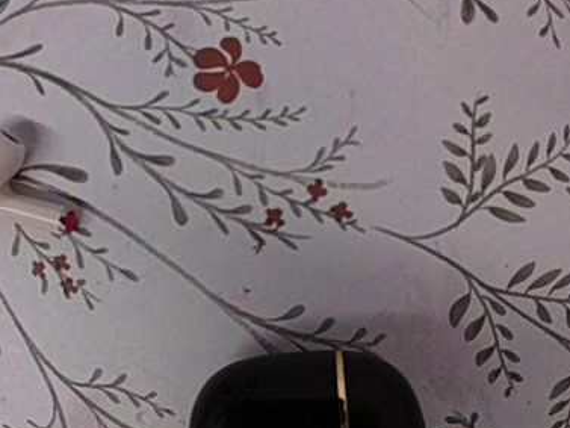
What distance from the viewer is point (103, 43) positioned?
0.105m

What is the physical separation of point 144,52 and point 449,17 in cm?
6.5

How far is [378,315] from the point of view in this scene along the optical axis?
0.332 ft

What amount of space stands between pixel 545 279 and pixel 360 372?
45 mm

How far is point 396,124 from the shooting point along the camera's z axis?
0.330 feet

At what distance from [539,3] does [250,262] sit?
0.084 meters

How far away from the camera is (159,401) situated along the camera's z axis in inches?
4.12

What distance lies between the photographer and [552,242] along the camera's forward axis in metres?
0.098

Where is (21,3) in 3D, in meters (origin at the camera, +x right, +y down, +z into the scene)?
(-0.064, -0.050, 0.107)

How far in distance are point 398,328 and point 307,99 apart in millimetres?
50

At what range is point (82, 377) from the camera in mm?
106

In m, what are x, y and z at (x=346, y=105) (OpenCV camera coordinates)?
(0.012, -0.022, 0.101)

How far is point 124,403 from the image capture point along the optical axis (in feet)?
0.346

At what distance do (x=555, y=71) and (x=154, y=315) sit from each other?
10.0cm

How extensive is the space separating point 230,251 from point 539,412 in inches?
2.99

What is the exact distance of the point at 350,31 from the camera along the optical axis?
0.101m

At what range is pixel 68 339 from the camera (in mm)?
106

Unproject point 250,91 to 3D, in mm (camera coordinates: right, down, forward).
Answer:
(-7, -25, 103)
